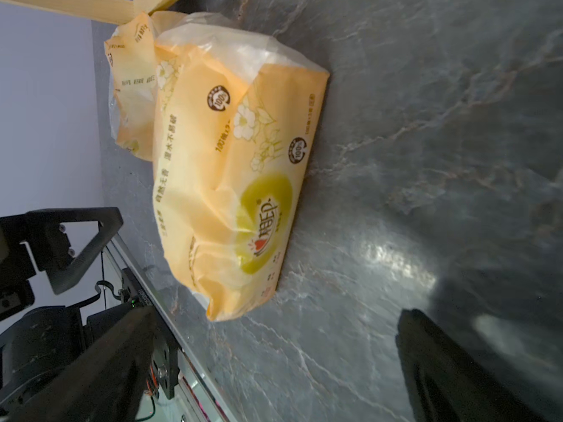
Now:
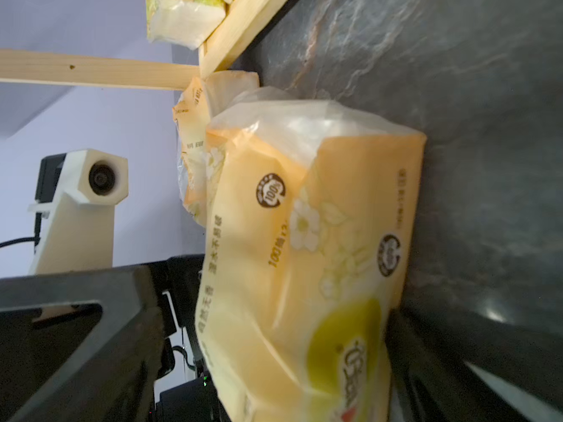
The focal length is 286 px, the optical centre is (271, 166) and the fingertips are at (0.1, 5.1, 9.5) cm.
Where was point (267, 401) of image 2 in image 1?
[207, 238]
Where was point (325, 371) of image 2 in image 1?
[248, 215]
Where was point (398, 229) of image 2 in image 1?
[306, 135]
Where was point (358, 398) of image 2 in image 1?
[268, 237]
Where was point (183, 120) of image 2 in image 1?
[118, 56]
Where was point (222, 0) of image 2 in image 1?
out of view
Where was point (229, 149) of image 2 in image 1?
[184, 62]
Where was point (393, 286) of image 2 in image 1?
[298, 172]
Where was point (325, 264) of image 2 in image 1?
[255, 149]
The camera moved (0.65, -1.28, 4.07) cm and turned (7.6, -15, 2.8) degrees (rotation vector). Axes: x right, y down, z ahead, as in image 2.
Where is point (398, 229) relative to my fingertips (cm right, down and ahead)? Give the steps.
Match in image 1: (306, 135)
Lens distortion: small, but non-square pixels can throw off triangulation
Depth by eye ≈ 8.4 cm
Right of the camera = (x − centre x) × depth / focal length = (398 − 271) × 8.4 / 286 = 3.7 cm
Down from the camera = (y − centre y) × depth / focal length = (229 − 166) × 8.4 / 286 = 1.9 cm
Offset = (right, down, depth) − fingertips = (3.7, 1.9, 8.4) − (0.1, 5.1, 9.5) = (3.6, -3.2, -1.1) cm
Between the fingers? no
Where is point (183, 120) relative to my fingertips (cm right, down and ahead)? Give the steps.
Match in image 1: (118, 56)
Lens distortion: small
Without the rotation = (118, 56) rotated by (-7.6, 15, -2.8) degrees = (204, 111)
Shift in x = 204 − 183 = 21 px
Pixels from centre = 204 − 271 = -67 px
Depth = (focal length × move right − pixels from centre × move ahead) / shift = (286 × 0.65 − (-67) × 4.07) / 21 = (185.9 − (-272.69)) / 21 = 458.59 / 21 = 21.8 cm
Right of the camera ≈ -6.7 cm
Down from the camera ≈ -3.3 cm
Offset = (right, down, depth) − fingertips = (-6.7, -3.3, 21.8) − (0.1, 5.1, 9.5) = (-6.8, -8.4, 12.3) cm
Between the fingers? no
